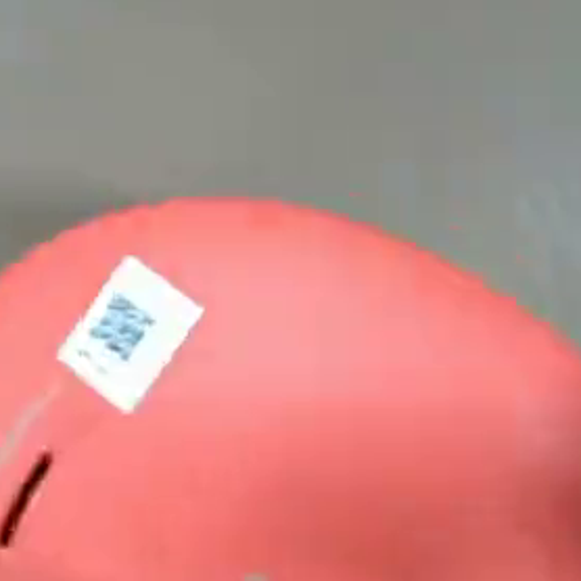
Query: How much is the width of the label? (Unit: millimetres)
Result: 19 mm.
